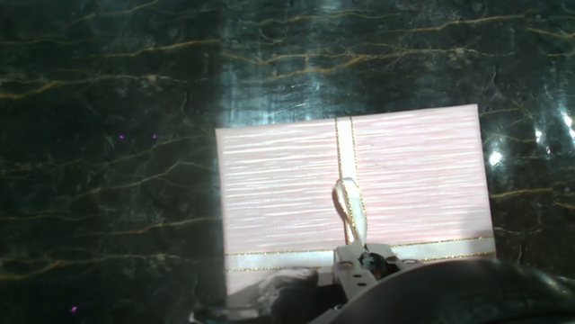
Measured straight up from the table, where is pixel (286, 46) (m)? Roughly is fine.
0.00 m

